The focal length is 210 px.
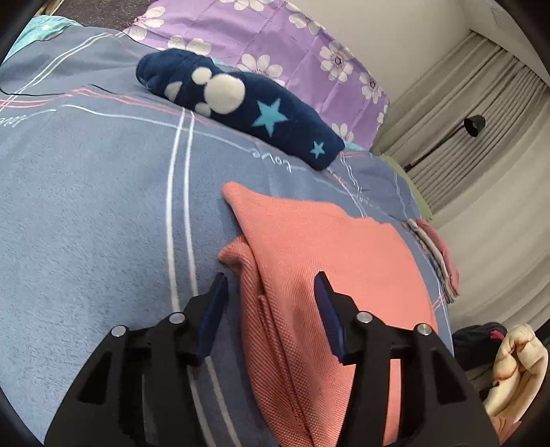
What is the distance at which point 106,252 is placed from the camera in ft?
0.249

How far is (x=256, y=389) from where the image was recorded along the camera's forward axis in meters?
0.076

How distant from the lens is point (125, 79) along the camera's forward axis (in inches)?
7.73

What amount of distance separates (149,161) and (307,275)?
5.28 inches

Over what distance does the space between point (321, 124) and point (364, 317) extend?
0.315 metres

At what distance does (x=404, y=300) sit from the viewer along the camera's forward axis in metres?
0.223

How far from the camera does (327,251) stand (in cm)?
17.5

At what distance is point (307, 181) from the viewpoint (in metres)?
0.277

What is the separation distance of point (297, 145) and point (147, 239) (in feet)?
0.929

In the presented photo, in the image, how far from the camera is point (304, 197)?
245mm

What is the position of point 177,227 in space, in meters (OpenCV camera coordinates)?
(-0.055, 0.002, 0.111)

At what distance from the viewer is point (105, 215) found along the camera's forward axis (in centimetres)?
8.4

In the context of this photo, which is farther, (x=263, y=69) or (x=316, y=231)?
(x=263, y=69)

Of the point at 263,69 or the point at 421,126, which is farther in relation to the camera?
the point at 421,126

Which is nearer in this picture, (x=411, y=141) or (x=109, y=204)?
(x=109, y=204)

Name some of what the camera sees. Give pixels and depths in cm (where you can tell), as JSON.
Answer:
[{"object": "salmon-pink knit garment", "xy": [329, 261], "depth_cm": 16.7}, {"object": "purple floral cover", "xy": [275, 45], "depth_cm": 69.4}, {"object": "black lamp", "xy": [474, 125]}, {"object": "blue striped bedspread", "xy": [86, 206]}]

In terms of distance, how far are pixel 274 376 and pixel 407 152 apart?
165.5cm

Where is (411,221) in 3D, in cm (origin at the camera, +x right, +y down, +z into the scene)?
(50.1, -0.5, 65.6)
